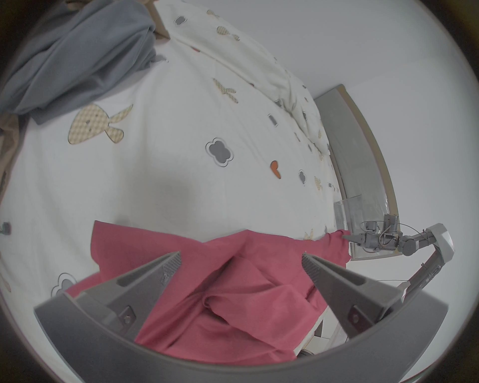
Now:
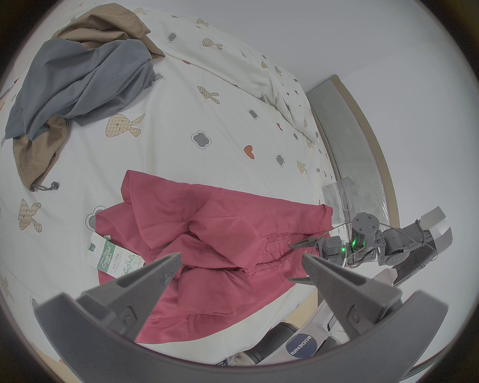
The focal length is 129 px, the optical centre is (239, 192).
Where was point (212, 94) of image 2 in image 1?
[228, 90]
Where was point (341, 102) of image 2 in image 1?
[348, 112]
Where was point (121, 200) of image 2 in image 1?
[96, 266]
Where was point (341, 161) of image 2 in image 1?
[346, 173]
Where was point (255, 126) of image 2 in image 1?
[277, 135]
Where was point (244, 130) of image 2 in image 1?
[267, 140]
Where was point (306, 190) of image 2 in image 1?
[323, 210]
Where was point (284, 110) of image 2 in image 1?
[300, 118]
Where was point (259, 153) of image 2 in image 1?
[284, 170]
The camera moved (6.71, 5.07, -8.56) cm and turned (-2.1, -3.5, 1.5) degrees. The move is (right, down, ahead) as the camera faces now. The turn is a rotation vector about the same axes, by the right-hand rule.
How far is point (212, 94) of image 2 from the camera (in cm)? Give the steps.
Same point in image 1: (228, 90)
Lens distortion: too large to triangulate
Depth by eye ~ 33.7 cm
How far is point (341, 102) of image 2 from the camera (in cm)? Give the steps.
Same point in image 1: (348, 112)
Lens distortion: too large to triangulate
Depth by eye ~ 78.2 cm
